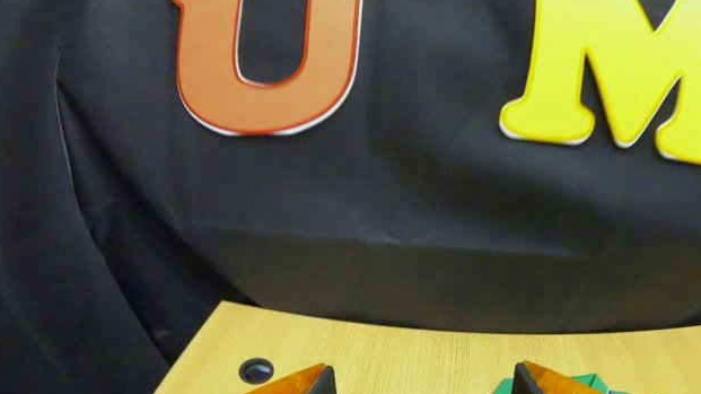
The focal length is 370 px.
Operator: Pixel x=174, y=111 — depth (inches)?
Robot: 18.4 in
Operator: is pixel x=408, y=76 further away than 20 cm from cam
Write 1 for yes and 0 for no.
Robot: 1
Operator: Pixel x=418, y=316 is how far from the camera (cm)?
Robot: 51.0 cm
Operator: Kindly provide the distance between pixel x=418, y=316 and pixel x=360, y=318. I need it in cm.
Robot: 9.6 cm
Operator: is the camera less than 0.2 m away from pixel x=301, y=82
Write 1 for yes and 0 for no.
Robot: 0
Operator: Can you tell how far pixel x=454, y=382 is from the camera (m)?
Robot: 0.409 m
